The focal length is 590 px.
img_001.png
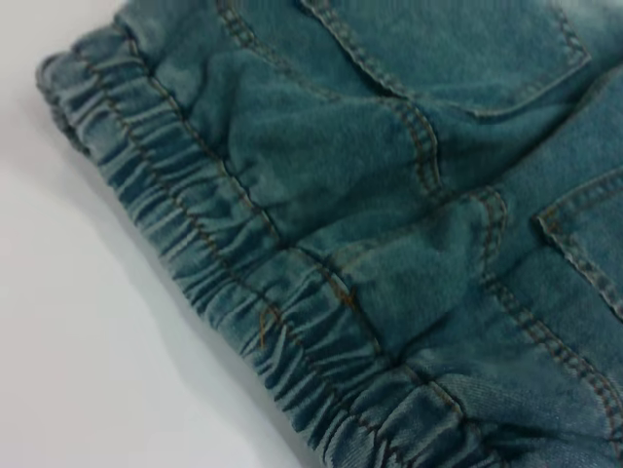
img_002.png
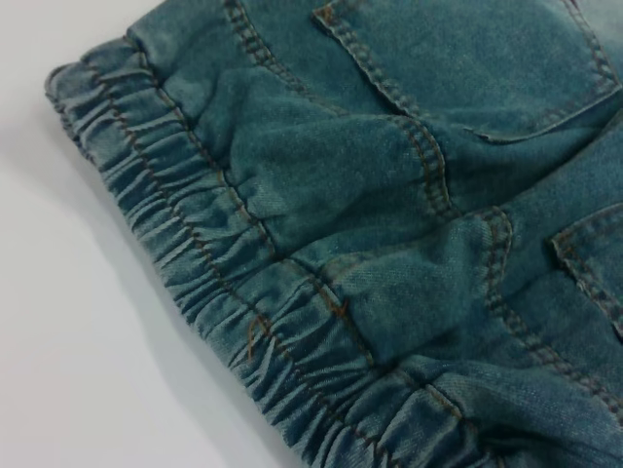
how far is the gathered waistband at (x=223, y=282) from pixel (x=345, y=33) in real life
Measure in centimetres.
14.5 cm
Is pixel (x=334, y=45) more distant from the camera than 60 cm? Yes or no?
no
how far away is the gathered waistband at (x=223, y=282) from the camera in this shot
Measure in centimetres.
23.5 cm
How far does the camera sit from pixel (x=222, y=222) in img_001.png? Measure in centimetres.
24.5 cm
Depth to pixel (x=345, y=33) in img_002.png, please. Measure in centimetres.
29.8 cm
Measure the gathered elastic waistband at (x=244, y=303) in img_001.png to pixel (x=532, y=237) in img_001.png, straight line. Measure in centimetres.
13.1 cm
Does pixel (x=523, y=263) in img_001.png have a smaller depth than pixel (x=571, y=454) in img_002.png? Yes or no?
no
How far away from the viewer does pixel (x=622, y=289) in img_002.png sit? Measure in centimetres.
25.0 cm
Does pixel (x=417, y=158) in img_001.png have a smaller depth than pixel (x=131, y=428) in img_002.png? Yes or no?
no
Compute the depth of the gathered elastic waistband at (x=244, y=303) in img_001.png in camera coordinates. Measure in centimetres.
23.3 cm
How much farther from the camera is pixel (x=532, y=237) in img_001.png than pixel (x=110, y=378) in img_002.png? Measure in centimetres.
3.8 cm
